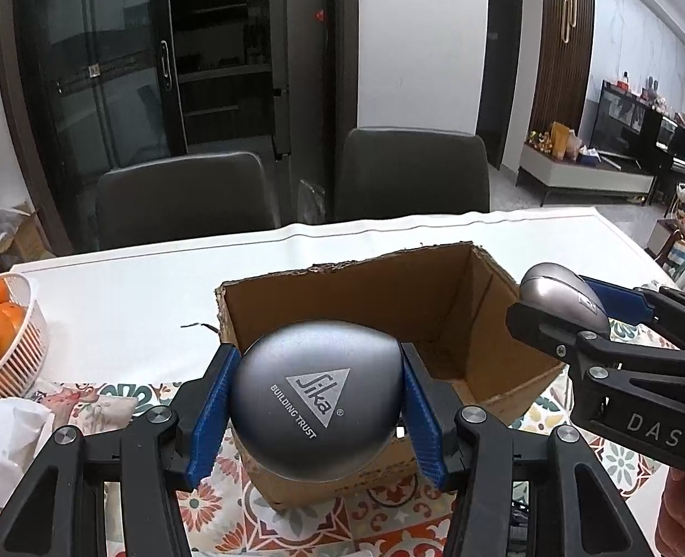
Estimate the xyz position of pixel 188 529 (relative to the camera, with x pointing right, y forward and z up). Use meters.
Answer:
(-0.130, 0.216, -0.227)

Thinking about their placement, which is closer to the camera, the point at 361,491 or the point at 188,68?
the point at 361,491

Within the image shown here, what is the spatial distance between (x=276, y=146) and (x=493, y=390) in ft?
4.93

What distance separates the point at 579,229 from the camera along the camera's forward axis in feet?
2.07

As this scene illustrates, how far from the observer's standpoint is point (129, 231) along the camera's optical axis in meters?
0.56

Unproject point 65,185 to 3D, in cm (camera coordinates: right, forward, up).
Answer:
(-133.8, 118.2, 44.5)

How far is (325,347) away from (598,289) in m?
0.16

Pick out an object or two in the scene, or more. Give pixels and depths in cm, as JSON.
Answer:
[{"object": "dark grey rounded case", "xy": [313, 402], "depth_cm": 9.1}, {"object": "open cardboard box", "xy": [347, 271], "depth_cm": 26.7}]

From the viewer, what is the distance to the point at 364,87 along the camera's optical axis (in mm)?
1175

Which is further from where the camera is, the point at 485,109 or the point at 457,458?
the point at 485,109

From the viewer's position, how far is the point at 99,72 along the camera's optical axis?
0.92 meters

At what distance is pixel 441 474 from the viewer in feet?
0.22

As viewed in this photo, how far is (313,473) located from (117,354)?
1.274 feet

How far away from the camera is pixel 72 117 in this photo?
99.7 centimetres

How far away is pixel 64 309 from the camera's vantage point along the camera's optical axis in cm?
40.0

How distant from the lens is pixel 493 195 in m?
2.35

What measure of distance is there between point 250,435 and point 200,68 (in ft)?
11.07

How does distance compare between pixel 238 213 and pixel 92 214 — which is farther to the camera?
pixel 92 214
